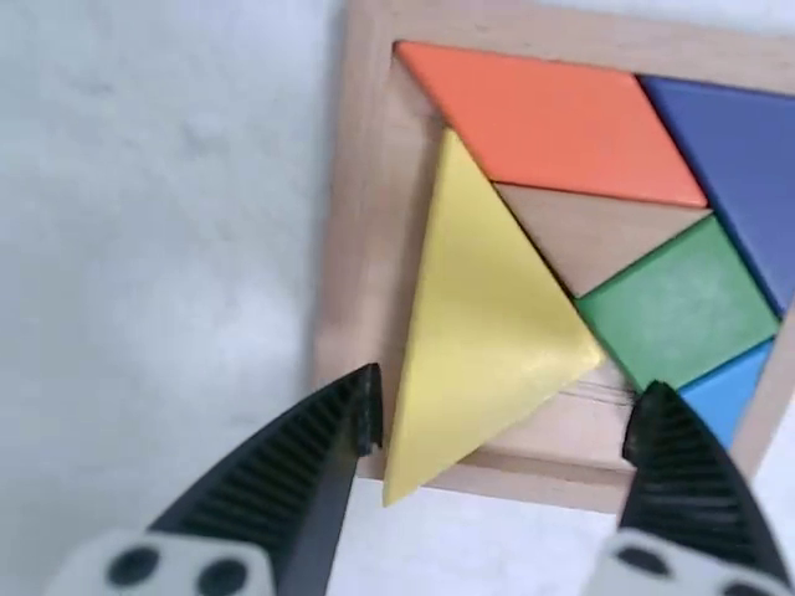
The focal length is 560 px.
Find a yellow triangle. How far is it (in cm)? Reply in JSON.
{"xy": [480, 323], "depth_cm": 13.7}
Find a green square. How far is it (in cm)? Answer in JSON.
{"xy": [676, 306], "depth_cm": 13.4}
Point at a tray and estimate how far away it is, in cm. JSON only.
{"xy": [359, 185], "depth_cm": 13.2}
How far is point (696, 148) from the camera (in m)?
0.122
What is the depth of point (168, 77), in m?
0.131
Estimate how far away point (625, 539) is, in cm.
7.7
